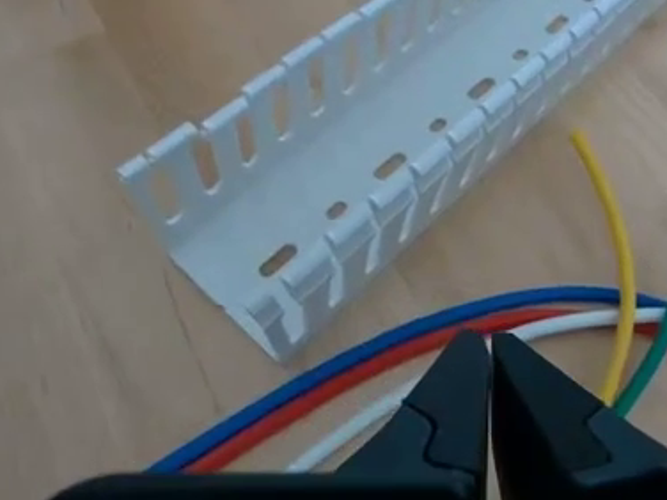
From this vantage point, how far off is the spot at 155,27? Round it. 0.23 metres.
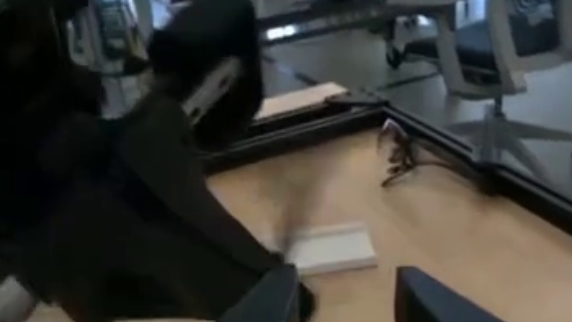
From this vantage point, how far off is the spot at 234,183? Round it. 0.54 metres.
